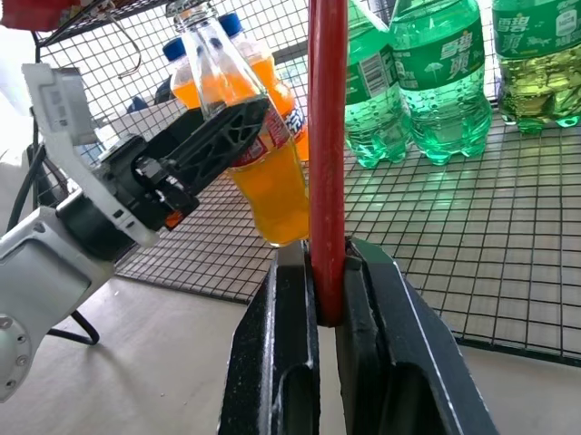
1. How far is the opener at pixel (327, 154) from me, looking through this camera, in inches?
Around 2.9 inches.
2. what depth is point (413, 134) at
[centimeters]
The camera is 29.3 centimeters from point (413, 134).
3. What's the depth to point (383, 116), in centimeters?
It's about 29.4 centimeters away.
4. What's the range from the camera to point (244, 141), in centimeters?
Somewhere near 21.7 centimeters.
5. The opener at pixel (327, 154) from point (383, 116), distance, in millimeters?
Around 242 millimeters, point to point.
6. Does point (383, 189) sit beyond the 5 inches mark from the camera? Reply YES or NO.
YES
